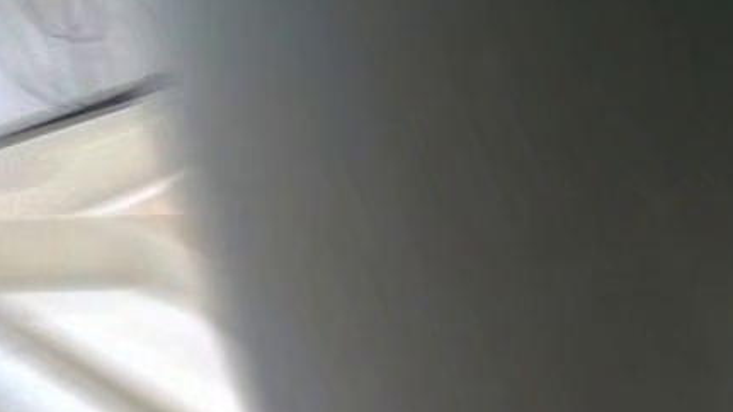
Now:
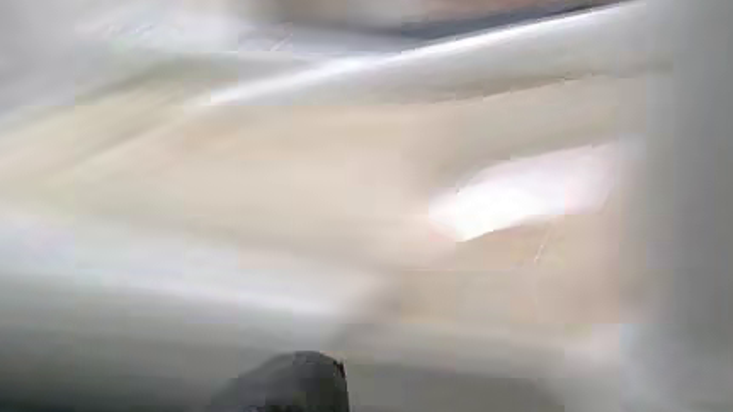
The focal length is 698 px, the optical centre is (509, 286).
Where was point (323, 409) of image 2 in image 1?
on the gripper
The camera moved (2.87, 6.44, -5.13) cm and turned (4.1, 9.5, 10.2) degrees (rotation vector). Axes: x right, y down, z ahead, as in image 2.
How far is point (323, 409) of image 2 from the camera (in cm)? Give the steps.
In image 1: it moves with the camera, so can't triangulate
Depth: about 8.9 cm
